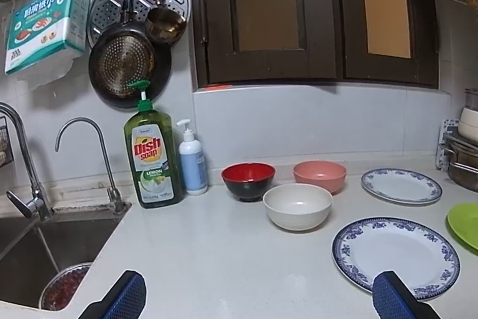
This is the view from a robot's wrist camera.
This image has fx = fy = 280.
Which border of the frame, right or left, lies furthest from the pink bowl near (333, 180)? left
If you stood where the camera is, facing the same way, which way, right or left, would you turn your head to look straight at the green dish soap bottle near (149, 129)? left
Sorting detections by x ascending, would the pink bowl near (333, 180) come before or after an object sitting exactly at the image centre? after
